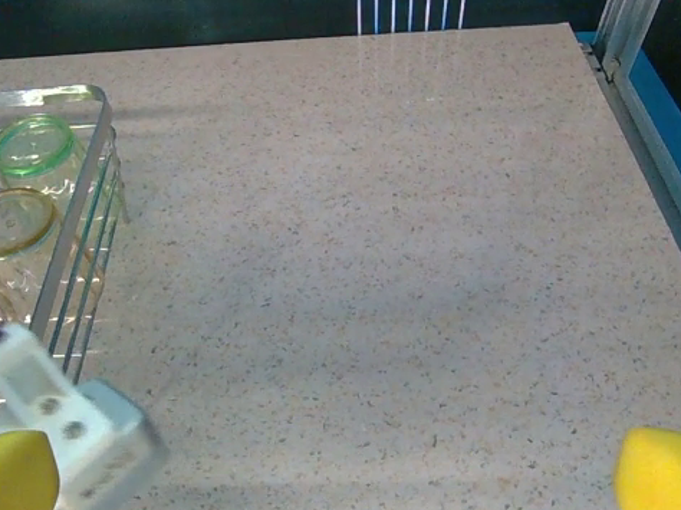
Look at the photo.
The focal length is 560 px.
How far does the green cup @ (38, 145) lie from the point of view of this shot? Use a full sentence.
Answer:
From the lens, the green cup @ (38, 145) is about 37.5 centimetres away.
Guess how far the surface at (563, 3) is from the lens. Use a full sentence.
Answer:
The surface at (563, 3) appears at a camera distance of 60.0 centimetres.
Assess if the surface at (645, 173) is at a larger distance from the camera than the orange cup @ (7, 223).
Answer:
Yes.
